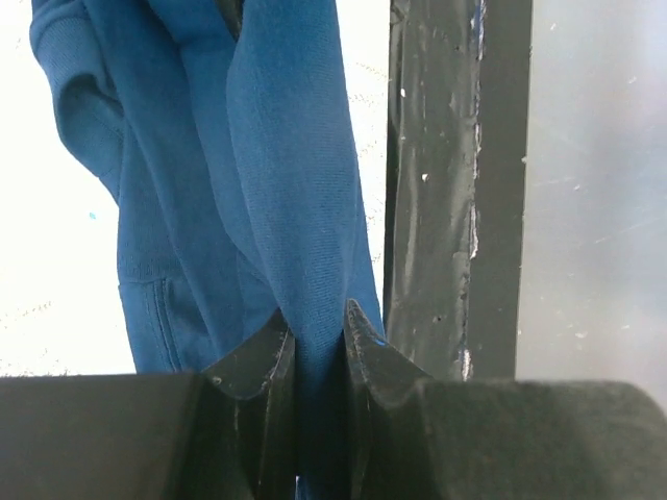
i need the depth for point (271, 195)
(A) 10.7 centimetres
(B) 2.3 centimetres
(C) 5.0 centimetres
A
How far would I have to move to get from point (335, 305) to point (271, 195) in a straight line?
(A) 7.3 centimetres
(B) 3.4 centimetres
B
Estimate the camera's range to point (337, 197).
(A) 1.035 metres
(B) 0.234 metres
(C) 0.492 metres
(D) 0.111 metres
D
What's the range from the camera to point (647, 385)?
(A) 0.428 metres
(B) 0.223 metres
A
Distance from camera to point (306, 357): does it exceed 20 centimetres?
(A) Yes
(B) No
B
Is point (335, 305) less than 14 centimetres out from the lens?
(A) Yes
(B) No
A
